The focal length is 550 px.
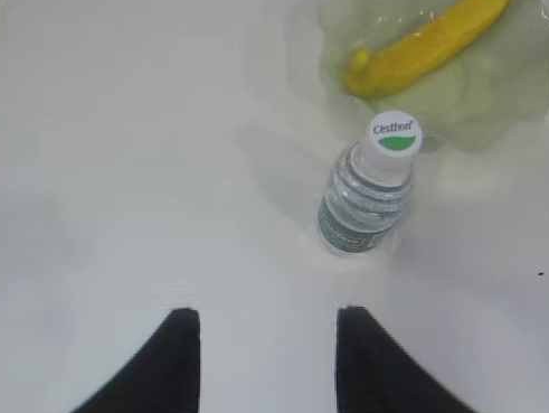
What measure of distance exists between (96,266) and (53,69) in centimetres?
20.9

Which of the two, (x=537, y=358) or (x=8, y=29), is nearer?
(x=537, y=358)

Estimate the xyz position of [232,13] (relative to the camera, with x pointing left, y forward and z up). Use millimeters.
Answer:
(44, 561, 197)

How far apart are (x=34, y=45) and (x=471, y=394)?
1.674ft

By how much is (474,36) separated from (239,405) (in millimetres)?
385

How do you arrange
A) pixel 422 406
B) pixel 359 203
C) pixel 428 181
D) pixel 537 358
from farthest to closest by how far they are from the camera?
pixel 428 181
pixel 537 358
pixel 359 203
pixel 422 406

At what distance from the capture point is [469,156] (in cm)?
50.7

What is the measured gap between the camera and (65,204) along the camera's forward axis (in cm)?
48.8

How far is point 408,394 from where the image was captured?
0.275 ft

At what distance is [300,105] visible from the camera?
52.4 centimetres

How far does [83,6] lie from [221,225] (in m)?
0.28

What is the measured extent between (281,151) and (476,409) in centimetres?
26.5

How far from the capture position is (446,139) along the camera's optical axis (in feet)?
1.68

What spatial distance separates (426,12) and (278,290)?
0.31 meters

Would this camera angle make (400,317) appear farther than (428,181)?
No

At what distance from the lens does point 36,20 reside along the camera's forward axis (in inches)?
21.94

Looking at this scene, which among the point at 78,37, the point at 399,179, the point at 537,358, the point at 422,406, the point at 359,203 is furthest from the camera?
the point at 78,37

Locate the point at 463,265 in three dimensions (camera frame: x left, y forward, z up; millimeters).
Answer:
(-159, 470, -50)

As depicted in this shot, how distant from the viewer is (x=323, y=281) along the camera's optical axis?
1.523 feet

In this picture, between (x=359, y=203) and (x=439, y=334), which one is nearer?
(x=359, y=203)

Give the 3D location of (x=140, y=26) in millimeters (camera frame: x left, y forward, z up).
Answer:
(136, 555, 183)

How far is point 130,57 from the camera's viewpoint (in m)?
0.54

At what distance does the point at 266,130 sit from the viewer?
515mm
